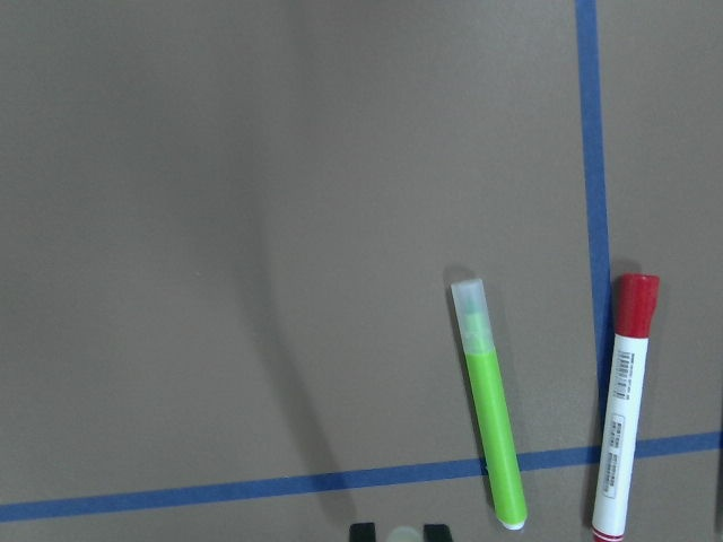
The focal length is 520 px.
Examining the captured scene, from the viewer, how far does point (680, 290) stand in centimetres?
27.0

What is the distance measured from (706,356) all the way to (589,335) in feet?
0.211

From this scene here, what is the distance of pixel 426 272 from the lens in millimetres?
266

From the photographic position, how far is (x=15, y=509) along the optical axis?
278mm

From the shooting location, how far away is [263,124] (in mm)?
255

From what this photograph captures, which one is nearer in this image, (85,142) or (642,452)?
(85,142)

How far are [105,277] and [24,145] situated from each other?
0.243ft

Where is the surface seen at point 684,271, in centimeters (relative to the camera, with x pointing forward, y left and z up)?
(26.8, -16.5, 0.1)

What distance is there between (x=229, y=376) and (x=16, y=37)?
193 millimetres

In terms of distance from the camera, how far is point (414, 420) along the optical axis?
27.6cm

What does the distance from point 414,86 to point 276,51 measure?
68 mm

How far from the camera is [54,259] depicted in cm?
26.1

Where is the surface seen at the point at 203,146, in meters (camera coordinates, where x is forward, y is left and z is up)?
(0.255, 0.077, 0.062)

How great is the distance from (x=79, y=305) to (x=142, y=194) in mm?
65

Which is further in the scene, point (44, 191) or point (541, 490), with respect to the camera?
point (541, 490)

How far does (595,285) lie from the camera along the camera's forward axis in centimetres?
26.8

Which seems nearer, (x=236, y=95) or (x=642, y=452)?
(x=236, y=95)

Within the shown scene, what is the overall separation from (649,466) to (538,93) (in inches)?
8.13

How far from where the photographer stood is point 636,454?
0.281 metres

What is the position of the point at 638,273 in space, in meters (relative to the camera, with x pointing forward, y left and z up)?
(0.268, -0.142, 0.000)

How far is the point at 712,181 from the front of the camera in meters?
0.262
